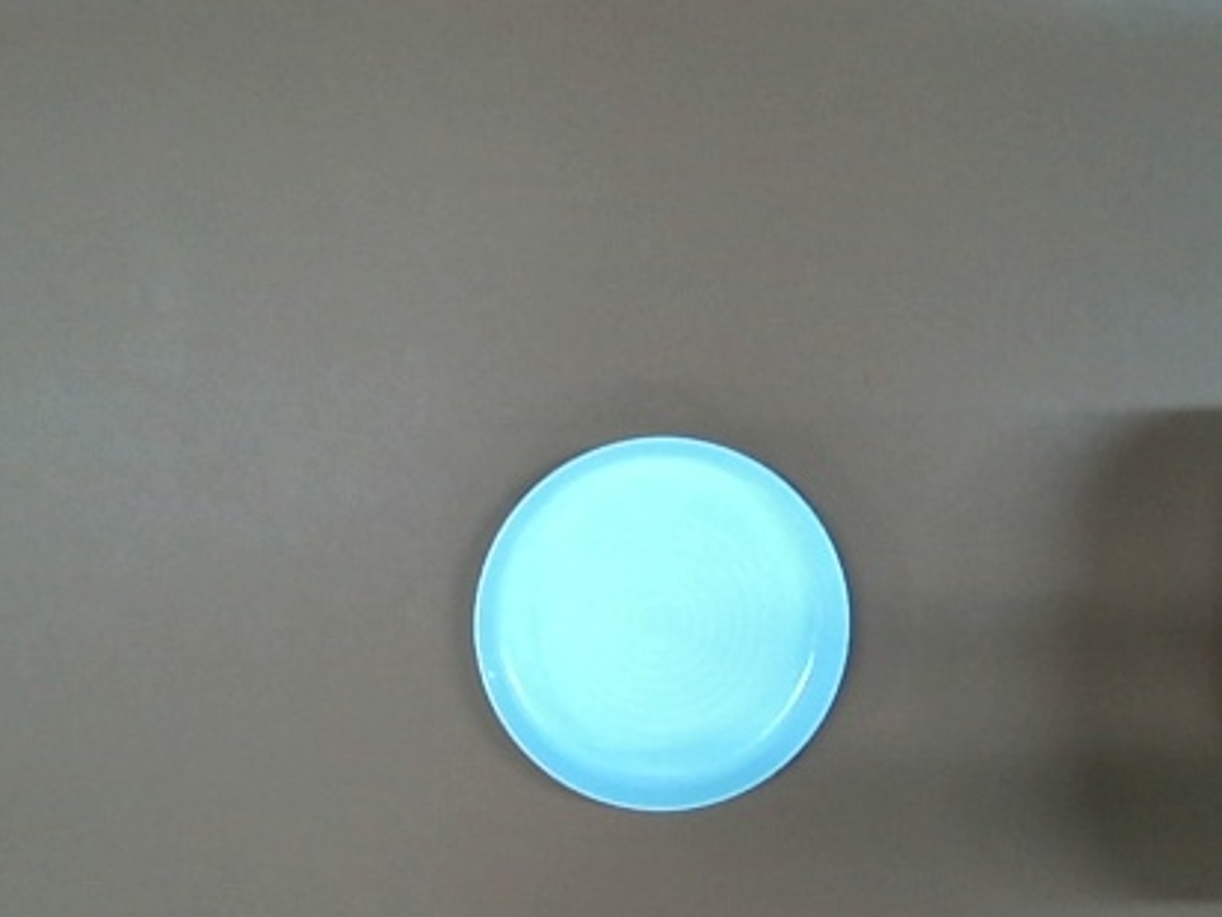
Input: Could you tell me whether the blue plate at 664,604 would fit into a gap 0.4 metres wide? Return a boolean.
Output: True
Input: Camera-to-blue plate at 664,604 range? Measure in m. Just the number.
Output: 0.58
